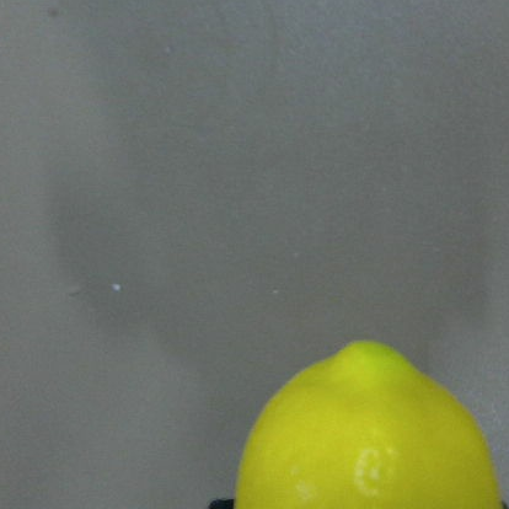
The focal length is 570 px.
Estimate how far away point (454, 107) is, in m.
0.189
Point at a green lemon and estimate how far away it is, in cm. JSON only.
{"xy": [360, 432], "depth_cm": 12.1}
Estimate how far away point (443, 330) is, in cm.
19.6
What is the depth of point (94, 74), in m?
0.196
